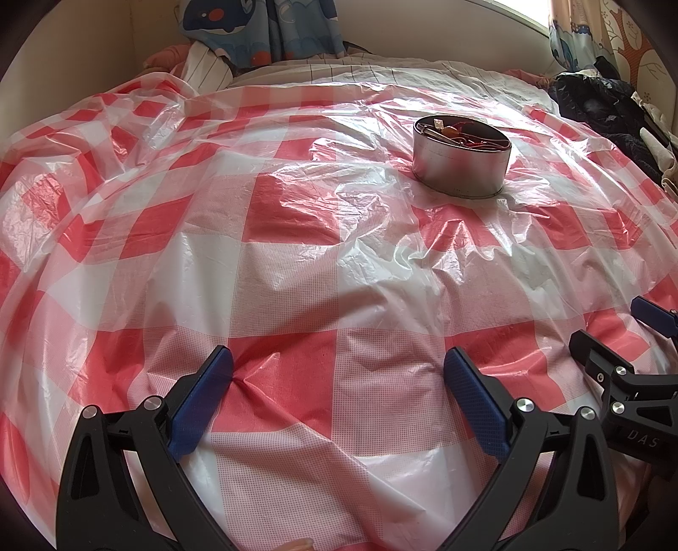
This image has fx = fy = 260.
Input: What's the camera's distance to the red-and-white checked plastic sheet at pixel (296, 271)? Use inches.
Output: 5.1 inches.
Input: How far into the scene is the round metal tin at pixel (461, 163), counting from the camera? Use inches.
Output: 7.3 inches.
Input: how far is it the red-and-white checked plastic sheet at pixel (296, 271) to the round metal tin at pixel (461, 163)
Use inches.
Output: 6.4 inches.
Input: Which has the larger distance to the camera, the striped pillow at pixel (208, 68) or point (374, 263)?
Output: The striped pillow at pixel (208, 68).
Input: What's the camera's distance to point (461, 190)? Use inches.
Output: 7.9 inches.
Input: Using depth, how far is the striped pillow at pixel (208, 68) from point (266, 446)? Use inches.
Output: 31.0 inches.
